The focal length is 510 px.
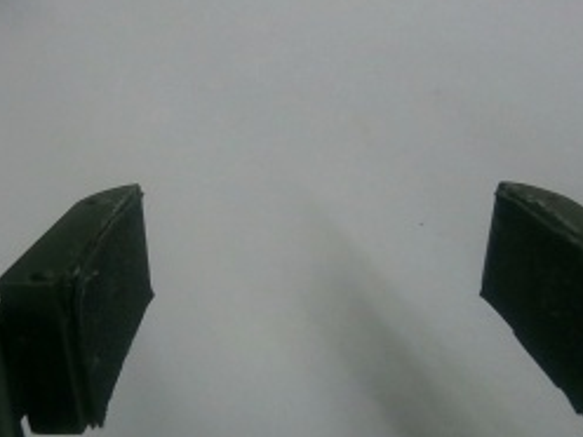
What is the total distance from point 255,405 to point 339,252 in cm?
5.5

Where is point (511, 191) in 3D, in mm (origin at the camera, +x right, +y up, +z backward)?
(40, 5, -94)

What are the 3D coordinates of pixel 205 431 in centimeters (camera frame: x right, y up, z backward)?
(-2.5, -6.1, -14.4)

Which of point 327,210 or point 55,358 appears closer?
point 55,358

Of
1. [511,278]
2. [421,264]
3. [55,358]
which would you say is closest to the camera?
[55,358]

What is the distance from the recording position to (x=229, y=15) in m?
0.247

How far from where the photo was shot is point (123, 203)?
0.303ft

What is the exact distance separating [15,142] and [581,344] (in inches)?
8.95

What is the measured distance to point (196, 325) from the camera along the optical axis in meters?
0.163

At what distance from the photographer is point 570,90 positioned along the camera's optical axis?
191 millimetres

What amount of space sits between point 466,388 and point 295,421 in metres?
0.048

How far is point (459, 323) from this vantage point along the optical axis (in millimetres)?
150

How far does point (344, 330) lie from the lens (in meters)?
0.155

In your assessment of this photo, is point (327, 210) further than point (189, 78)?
No

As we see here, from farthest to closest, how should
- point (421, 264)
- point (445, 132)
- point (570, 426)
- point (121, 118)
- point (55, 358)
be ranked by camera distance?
point (121, 118)
point (445, 132)
point (421, 264)
point (570, 426)
point (55, 358)

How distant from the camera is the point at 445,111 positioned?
19.5cm

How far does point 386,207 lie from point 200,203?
0.067 m

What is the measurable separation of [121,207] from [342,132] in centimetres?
12.1

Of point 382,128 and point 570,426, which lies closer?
point 570,426

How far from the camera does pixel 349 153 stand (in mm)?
191

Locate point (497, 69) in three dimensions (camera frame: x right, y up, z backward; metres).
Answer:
(0.080, 0.058, -0.202)

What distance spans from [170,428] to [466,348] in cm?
8.8

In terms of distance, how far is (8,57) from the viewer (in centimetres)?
25.8
